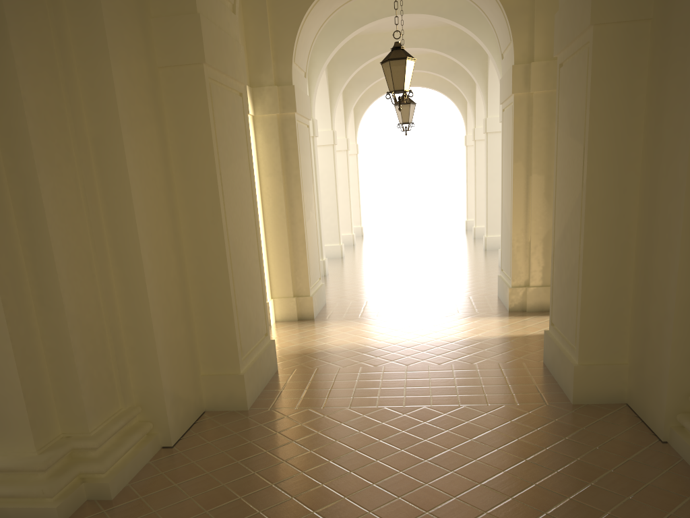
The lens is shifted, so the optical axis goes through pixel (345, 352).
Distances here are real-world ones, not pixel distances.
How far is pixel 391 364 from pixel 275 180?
432cm

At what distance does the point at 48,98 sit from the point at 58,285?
1439 mm

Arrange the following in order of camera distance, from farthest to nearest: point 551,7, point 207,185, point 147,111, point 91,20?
point 551,7 > point 207,185 > point 147,111 > point 91,20

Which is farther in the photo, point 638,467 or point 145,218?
point 145,218

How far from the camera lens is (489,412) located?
611cm

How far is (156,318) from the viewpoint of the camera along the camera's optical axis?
5536 mm

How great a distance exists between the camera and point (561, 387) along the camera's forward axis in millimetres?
6635

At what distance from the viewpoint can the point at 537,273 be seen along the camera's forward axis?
1017cm

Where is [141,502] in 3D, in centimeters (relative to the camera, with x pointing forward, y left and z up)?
(479, 165, -121)

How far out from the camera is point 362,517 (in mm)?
4355

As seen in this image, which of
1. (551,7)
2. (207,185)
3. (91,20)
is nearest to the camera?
(91,20)

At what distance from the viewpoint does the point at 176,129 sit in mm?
5901

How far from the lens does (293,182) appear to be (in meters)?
10.3

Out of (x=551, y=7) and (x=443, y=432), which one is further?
(x=551, y=7)

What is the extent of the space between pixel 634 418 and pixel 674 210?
202 centimetres

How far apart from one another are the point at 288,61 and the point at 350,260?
9.40 m

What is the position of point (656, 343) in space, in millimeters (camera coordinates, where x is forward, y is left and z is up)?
(5267, -2782, 86)

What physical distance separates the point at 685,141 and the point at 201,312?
15.5 ft

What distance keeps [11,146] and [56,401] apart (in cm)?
201

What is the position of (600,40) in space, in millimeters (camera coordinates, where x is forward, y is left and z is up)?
(5254, -2277, 2785)

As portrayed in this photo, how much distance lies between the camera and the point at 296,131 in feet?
33.1

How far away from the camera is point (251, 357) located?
23.0 feet

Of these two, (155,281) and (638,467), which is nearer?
(638,467)
